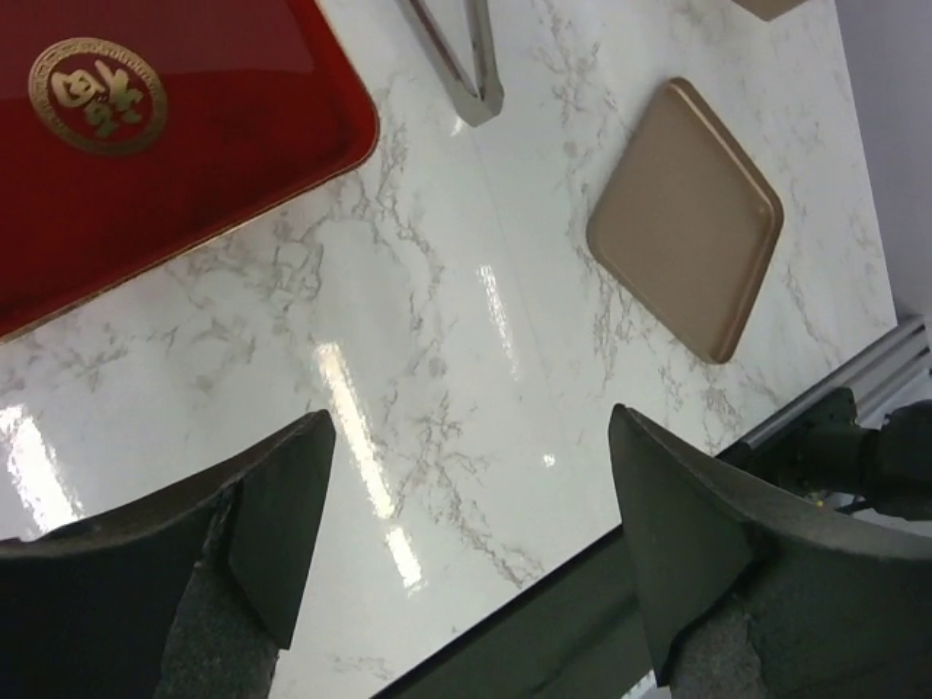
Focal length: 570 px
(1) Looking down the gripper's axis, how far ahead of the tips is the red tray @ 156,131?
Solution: 0.184 metres
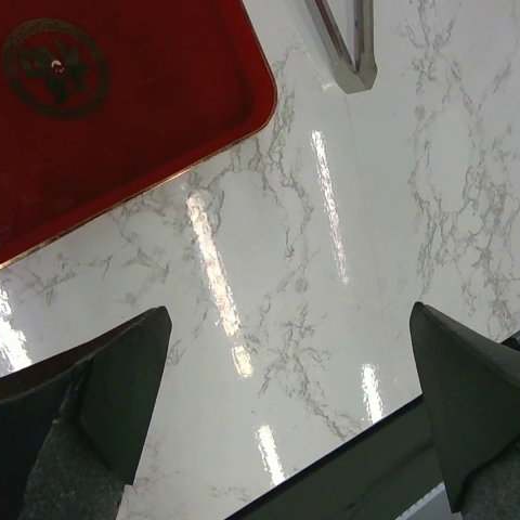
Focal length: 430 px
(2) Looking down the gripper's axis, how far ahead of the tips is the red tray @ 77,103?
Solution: 0.153 metres
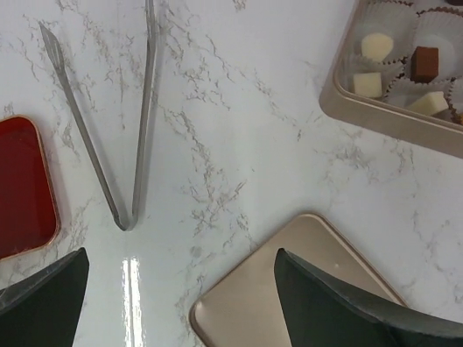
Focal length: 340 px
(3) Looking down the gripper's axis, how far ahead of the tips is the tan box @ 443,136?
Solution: 0.181 metres
